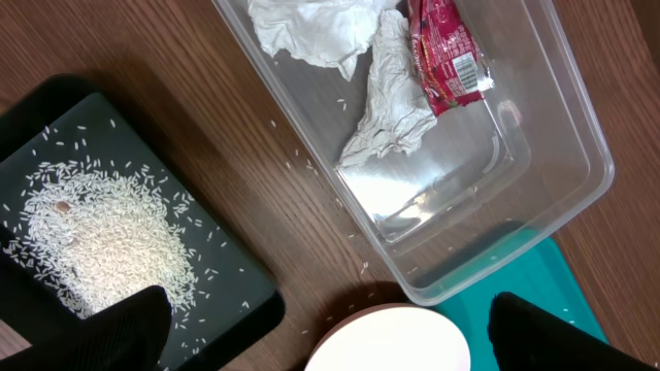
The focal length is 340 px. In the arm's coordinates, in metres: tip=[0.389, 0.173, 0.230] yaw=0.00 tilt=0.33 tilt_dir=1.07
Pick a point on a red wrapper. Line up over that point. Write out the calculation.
Red wrapper: pixel (446, 51)
Spot straight below the gripper: (291, 180)
Offset right in the image ≈ 0.127 m
Offset up in the image ≈ 0.115 m
Image right, in the arm's axes = (cos(yaw), sin(yaw)) = (cos(0.00), sin(0.00)) = (1.000, 0.000)
Image up, in the arm's axes = (-sin(yaw), cos(yaw)) = (0.000, 1.000)
Move = offset right × image right + offset up × image up = 0.127 × (1.000, 0.000) + 0.115 × (0.000, 1.000) = (0.127, 0.115) m
Target = tip + move = (0.389, 0.173) + (0.127, 0.115) = (0.516, 0.288) m
Distance to move = √(0.127² + 0.115²) = 0.171 m
Lined up to begin with (within 0.02 m)? 0.171 ≥ 0.02, so no
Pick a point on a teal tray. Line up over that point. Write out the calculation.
Teal tray: pixel (537, 277)
Spot straight below the gripper: (291, 180)
Offset right in the image ≈ 0.279 m
Offset up in the image ≈ -0.115 m
Image right, in the arm's axes = (cos(yaw), sin(yaw)) = (cos(0.00), sin(0.00)) = (1.000, 0.000)
Image up, in the arm's axes = (-sin(yaw), cos(yaw)) = (0.000, 1.000)
Move = offset right × image right + offset up × image up = 0.279 × (1.000, 0.000) + (-0.115) × (0.000, 1.000) = (0.279, -0.115) m
Target = tip + move = (0.389, 0.173) + (0.279, -0.115) = (0.668, 0.058) m
Distance to move = √(0.279² + (-0.115)²) = 0.302 m
Lined up to begin with (within 0.02 m)? 0.302 ≥ 0.02, so no
